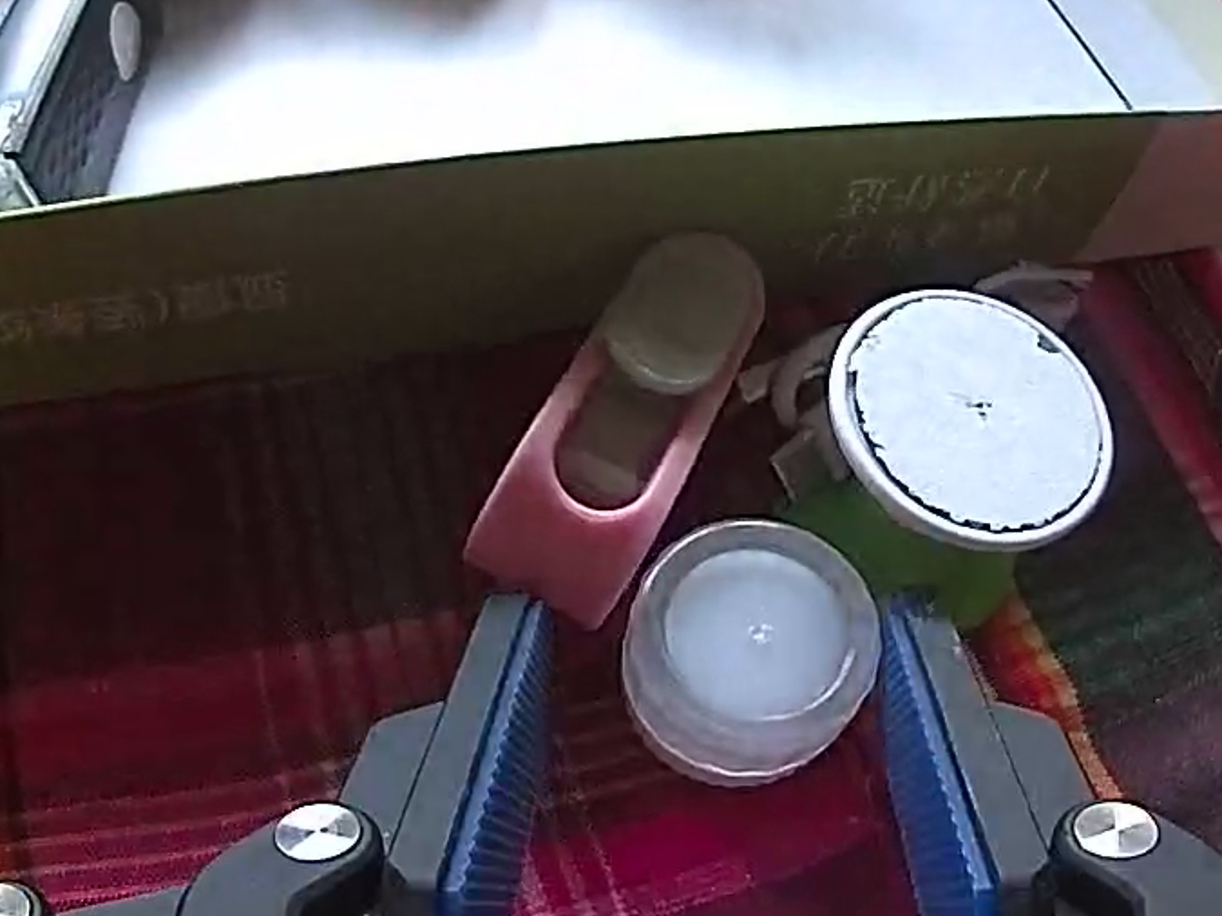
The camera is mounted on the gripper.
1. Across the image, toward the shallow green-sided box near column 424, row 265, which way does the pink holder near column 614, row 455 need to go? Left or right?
left
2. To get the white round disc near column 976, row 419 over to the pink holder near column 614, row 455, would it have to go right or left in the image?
left
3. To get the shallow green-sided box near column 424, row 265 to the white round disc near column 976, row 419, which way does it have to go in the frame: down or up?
down
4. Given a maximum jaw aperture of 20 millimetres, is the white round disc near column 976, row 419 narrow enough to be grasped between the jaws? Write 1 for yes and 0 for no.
0
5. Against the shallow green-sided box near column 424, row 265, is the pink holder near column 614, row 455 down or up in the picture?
down
